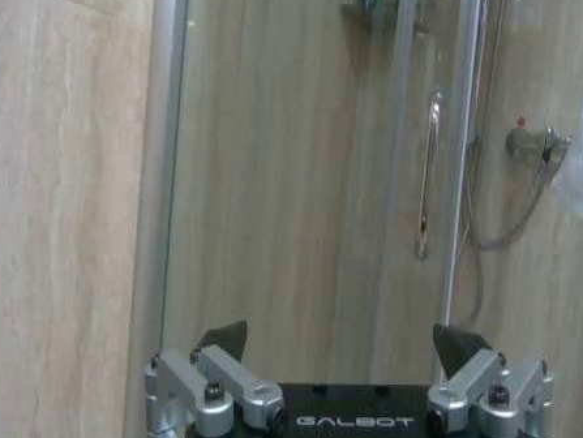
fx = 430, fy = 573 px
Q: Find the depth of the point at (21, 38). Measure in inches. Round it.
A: Somewhere near 19 in.
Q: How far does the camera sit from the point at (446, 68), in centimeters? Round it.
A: 50 cm or so.
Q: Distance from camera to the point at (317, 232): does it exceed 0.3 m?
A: Yes
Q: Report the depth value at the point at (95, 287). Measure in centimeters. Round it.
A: Its depth is about 62 cm.
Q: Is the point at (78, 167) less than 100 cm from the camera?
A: Yes
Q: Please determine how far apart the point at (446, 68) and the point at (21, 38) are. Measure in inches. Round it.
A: Somewhere around 19 in.
